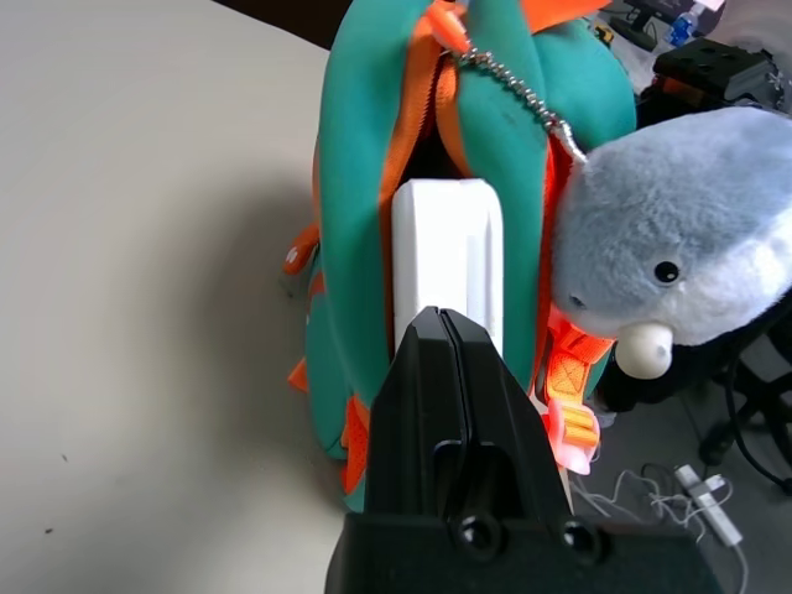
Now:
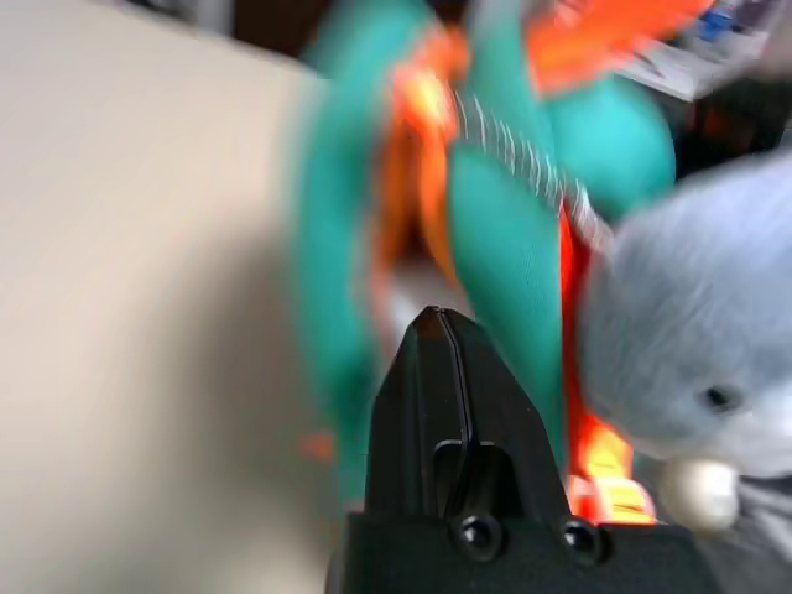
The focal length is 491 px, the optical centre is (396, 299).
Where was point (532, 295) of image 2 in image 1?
[521, 207]
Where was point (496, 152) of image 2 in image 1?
[498, 90]
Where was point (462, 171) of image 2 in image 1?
[470, 104]
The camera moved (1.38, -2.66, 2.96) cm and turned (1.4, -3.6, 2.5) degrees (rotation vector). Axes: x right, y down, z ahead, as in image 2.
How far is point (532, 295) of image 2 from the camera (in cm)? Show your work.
In image 1: (521, 207)
Lens distortion: small
Corrected for the turn = (521, 207) rotated by (-1.4, 3.6, -2.5) degrees = (550, 212)
Parallax in y = 212 − 295 = -83 px
Pixels from centre = 212 − 299 = -87 px
Depth = (focal length × move down − pixels from centre × move ahead) / parallax = (491 × (-2.66) − (-87) × 2.96) / (-83) = (-1306.06 − (-257.52)) / (-83) = -1048.54 / (-83) = 12.6 cm
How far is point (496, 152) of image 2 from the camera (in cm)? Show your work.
In image 1: (498, 90)
Lens distortion: small
Corrected for the turn = (498, 90) rotated by (-1.4, 3.6, -2.5) degrees = (520, 96)
Parallax in y = 96 − 152 = -56 px
Pixels from centre = 96 − 299 = -203 px
Depth = (focal length × move down − pixels from centre × move ahead) / parallax = (491 × (-2.66) − (-203) × 2.96) / (-56) = (-1306.06 − (-600.88)) / (-56) = -705.18 / (-56) = 12.6 cm
